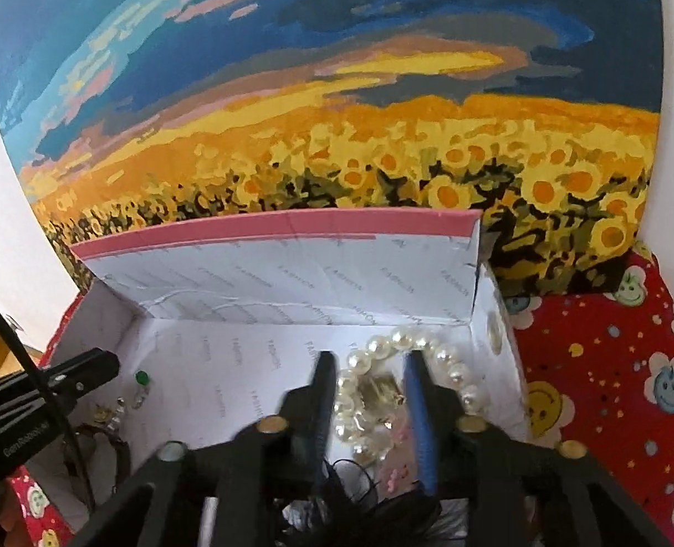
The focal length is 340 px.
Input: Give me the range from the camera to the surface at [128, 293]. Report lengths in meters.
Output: approx. 0.240 meters
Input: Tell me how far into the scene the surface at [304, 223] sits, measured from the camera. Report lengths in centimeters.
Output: approx. 14.3 centimeters
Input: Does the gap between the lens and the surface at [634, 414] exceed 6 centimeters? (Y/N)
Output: Y
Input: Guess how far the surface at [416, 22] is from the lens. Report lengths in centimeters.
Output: approx. 10.9 centimeters
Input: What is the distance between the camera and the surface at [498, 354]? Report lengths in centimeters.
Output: approx. 12.9 centimeters
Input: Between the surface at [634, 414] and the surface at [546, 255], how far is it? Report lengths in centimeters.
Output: approx. 10.5 centimeters
